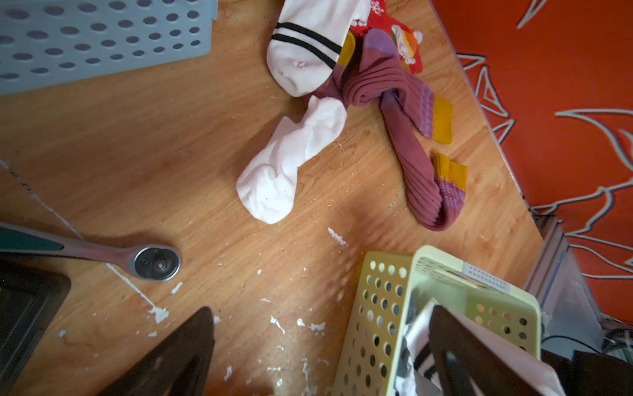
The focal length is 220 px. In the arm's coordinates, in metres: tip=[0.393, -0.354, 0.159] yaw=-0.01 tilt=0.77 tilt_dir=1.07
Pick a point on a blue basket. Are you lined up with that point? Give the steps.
Blue basket: at (64, 42)
Where the gripper would land if it went straight down: (261, 272)
Error right in the image ≈ -0.140 m
Error up in the image ≈ 0.147 m
Image right, in the arm's axes = (cos(yaw), sin(yaw)) = (cos(-0.01), sin(-0.01)) = (1.000, -0.010)
Image up, in the arm's axes = (-sin(yaw), cos(yaw)) = (0.010, 1.000)
Move = error right × image right + error up × image up = -0.140 × (1.000, -0.010) + 0.147 × (0.010, 1.000) = (-0.139, 0.148) m
New position = tip + move = (0.393, -0.354) + (-0.139, 0.148) = (0.254, -0.206) m
Length of the move = √((-0.139)² + 0.148²) = 0.203 m
Lined up (within 0.02 m)? 0.203 ≥ 0.02, so no
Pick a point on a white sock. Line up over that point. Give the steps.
White sock: at (267, 182)
Where the gripper would land if it went straight down: (261, 272)
Error right in the image ≈ -0.004 m
Error up in the image ≈ 0.079 m
Image right, in the arm's axes = (cos(yaw), sin(yaw)) = (cos(-0.01), sin(-0.01)) = (1.000, -0.010)
Image up, in the arm's axes = (-sin(yaw), cos(yaw)) = (0.010, 1.000)
Move = error right × image right + error up × image up = -0.004 × (1.000, -0.010) + 0.079 × (0.010, 1.000) = (-0.003, 0.079) m
New position = tip + move = (0.393, -0.354) + (-0.003, 0.079) = (0.390, -0.275) m
Length of the move = √((-0.003)² + 0.079²) = 0.079 m
Lined up before moving (within 0.02 m)? 0.079 ≥ 0.02, so no
